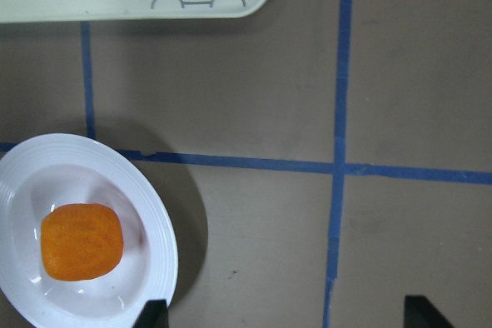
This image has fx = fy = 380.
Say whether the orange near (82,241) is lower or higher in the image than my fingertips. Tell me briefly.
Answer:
The orange near (82,241) is higher in the image.
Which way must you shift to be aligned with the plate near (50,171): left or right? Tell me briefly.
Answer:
The answer is left.
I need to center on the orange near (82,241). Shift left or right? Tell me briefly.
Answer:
Should be left.
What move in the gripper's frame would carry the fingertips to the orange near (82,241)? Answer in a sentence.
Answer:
Move the gripper 16.2 cm left, 2.2 cm down and 17.2 cm forward.
